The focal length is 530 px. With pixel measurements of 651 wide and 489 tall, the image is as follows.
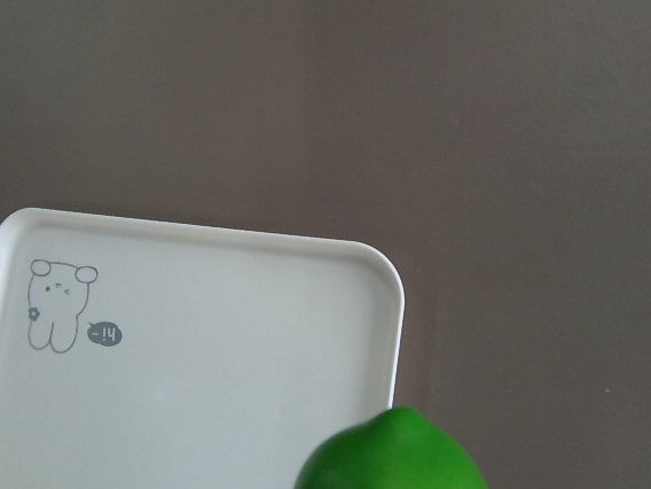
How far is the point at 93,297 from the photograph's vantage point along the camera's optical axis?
37.2 cm

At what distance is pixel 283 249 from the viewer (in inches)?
13.08

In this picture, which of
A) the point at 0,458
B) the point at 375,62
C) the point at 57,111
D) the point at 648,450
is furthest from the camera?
the point at 57,111

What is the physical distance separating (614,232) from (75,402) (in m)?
0.35

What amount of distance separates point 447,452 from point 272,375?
0.19 metres

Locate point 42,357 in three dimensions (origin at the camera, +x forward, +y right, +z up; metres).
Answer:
(0.379, -0.199, -0.080)

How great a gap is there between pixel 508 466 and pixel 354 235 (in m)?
0.15

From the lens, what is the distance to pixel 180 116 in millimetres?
372

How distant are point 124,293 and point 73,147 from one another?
4.75 inches

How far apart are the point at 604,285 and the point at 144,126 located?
31.3 cm

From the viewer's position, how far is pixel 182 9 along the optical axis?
384 millimetres

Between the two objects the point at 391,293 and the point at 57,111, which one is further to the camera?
the point at 57,111

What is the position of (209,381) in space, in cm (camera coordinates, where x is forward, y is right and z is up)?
(33.6, -7.3, -8.6)

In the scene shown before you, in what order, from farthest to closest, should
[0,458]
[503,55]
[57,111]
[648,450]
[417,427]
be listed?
[57,111]
[0,458]
[503,55]
[648,450]
[417,427]

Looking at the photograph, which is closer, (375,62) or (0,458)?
(375,62)

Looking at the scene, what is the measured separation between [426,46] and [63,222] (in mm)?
279

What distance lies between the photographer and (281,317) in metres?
0.33

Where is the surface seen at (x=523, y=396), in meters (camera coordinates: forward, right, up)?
(0.281, 0.106, -0.081)

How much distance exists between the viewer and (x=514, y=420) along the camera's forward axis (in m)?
0.28

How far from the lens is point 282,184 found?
34.1cm

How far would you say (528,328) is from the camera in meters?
0.28

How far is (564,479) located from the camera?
26.9cm

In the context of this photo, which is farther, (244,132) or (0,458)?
(0,458)
